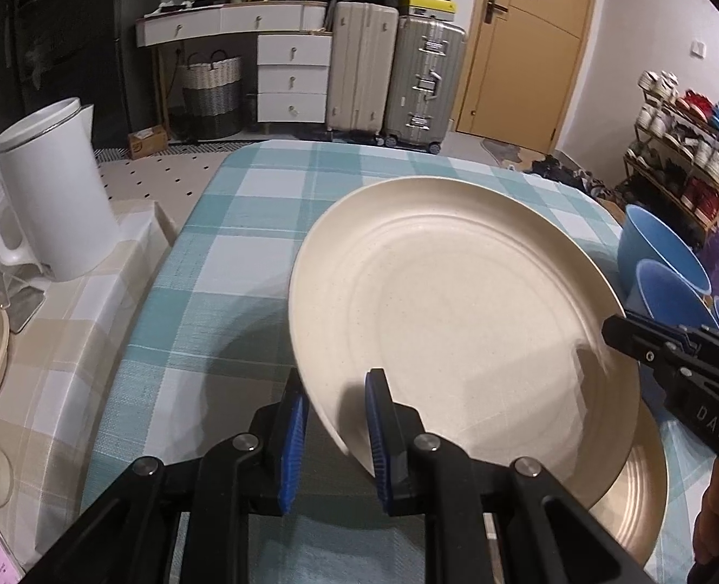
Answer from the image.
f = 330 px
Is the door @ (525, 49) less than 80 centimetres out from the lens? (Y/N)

N

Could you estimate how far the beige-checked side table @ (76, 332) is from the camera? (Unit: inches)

I'd say 12.7 inches.

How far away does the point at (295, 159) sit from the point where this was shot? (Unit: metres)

Close to 0.497 metres.

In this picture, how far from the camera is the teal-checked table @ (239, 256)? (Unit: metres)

The depth is 0.324 metres.

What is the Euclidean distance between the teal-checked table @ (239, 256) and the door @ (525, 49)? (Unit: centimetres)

292.5 centimetres

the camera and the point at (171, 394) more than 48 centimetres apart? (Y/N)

N

